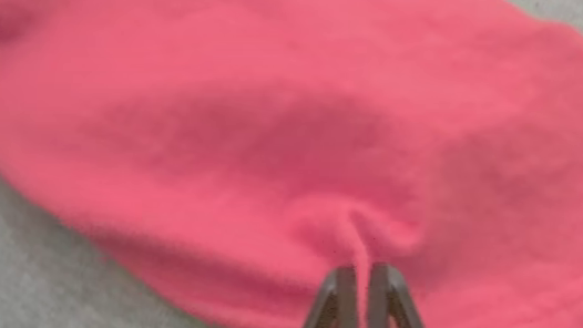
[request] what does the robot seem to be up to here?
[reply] gripping some fabric
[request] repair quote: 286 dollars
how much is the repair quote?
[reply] 286 dollars
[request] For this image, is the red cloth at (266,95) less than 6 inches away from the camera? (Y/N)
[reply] Y
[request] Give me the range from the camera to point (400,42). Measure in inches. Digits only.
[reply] 5.5
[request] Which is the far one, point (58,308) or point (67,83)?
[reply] point (67,83)
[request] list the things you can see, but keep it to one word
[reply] cloth
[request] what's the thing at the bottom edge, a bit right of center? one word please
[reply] gripper
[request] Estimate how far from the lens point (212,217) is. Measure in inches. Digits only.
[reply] 4.7
